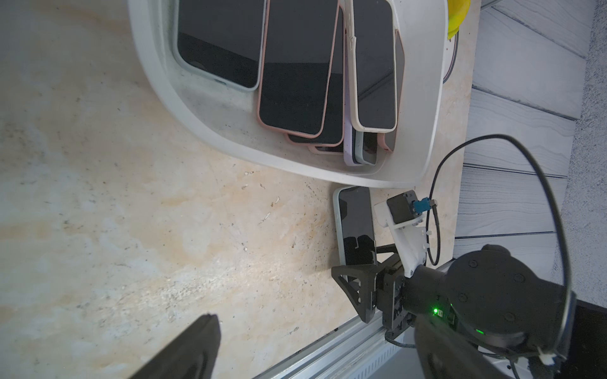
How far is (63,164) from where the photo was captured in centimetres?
14.7

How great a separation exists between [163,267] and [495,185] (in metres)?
0.78

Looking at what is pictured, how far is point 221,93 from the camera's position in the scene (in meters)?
0.20

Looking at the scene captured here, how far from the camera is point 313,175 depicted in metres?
0.19

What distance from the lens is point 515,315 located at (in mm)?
139

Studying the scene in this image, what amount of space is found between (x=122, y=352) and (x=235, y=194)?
155mm

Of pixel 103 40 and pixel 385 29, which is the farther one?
pixel 385 29

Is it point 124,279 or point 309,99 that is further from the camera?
point 309,99

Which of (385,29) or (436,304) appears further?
(385,29)

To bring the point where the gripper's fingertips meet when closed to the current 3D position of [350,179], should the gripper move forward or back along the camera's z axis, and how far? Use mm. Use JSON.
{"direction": "forward", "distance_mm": 119}

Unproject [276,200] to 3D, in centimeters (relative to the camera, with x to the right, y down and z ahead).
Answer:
(-4.0, 0.1, 25.4)

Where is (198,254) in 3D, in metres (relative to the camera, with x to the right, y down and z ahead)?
(-0.109, 0.050, 0.207)

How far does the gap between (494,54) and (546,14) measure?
107mm

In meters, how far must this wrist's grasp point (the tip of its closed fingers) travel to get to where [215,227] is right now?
0.15

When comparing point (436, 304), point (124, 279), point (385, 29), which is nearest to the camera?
point (124, 279)

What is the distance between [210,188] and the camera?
8.17 inches

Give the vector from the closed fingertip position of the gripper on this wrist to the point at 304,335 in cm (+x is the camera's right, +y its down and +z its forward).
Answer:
(-0.8, 13.2, 21.1)

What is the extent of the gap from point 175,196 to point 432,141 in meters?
0.33

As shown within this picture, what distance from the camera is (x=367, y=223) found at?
353 millimetres

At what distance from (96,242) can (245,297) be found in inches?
5.57

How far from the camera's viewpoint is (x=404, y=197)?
240 mm

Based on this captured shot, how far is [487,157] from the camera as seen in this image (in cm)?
61.3

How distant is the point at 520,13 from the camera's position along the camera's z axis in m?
0.55

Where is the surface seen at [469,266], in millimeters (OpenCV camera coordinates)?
(122, 48, 163)

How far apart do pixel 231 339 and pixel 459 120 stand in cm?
70.6

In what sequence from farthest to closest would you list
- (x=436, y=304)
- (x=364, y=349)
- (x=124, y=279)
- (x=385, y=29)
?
(x=364, y=349), (x=385, y=29), (x=436, y=304), (x=124, y=279)

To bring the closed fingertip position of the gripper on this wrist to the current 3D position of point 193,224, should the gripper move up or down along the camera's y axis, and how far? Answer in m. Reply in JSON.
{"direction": "up", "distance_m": 0.028}
